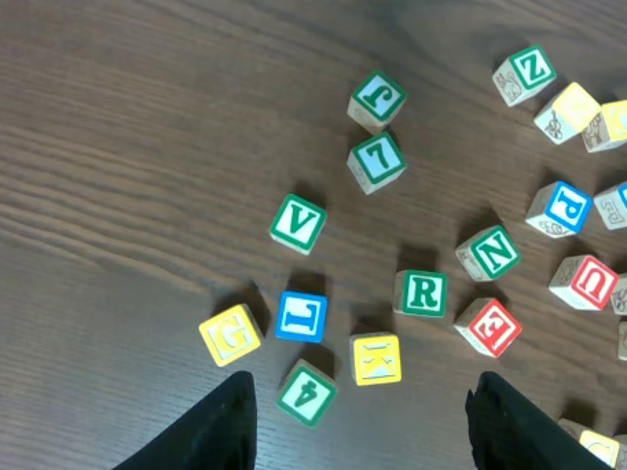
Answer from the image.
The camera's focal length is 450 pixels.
**Is the yellow block at 230,331 inside 5 inches of the manipulator's finger tips? Reply YES or NO.**
NO.

